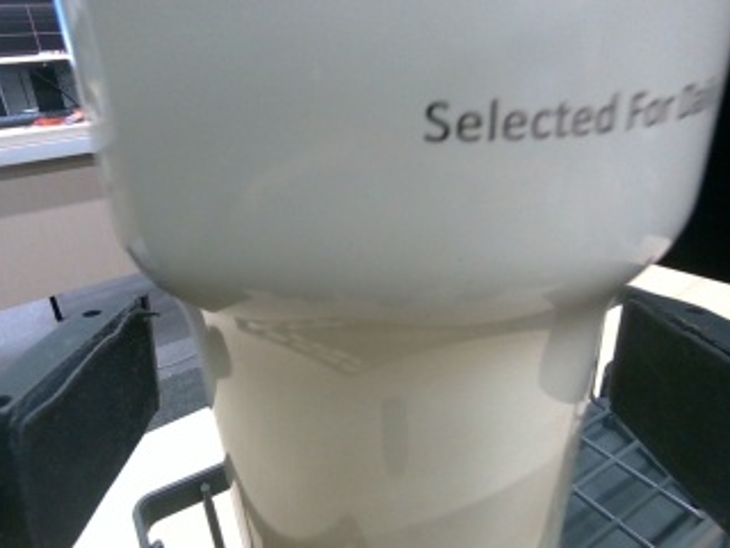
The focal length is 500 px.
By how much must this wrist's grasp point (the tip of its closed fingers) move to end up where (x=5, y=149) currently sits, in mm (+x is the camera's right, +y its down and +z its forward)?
(-823, -291, 971)

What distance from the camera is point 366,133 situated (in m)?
0.04

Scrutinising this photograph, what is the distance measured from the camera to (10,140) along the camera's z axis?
1.11 m

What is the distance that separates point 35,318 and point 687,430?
2.30m

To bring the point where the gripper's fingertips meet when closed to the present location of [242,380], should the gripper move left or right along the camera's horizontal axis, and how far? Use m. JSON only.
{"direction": "left", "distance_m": 0.023}

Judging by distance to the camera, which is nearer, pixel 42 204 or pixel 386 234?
pixel 386 234

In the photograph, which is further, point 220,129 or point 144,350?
point 144,350

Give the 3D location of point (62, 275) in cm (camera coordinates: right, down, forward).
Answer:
(-79.5, 0.3, 126.3)

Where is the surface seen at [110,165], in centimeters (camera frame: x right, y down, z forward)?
(-3.2, -1.4, 6.1)

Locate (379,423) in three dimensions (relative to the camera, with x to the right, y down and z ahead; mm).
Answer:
(2, 18, 60)

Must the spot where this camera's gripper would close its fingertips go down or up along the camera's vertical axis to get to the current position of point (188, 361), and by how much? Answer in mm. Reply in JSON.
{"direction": "down", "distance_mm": 276}

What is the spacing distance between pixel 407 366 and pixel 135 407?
5.2 centimetres

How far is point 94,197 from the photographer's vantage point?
1.25m

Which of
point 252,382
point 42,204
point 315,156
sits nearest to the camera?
point 315,156

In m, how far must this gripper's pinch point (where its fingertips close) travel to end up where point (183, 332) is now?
1.77

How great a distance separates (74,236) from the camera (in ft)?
4.09

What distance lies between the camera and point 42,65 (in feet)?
4.82

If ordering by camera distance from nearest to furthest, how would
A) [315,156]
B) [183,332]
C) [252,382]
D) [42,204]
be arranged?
[315,156]
[252,382]
[42,204]
[183,332]

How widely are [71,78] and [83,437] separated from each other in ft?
6.16

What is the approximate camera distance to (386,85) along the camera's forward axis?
0.130 ft

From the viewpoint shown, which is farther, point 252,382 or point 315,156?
point 252,382

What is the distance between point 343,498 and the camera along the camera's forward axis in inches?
2.65

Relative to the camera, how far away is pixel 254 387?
73mm

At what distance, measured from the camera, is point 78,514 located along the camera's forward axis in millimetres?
67

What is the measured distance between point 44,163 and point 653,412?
4.532ft

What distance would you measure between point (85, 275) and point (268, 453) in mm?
1423
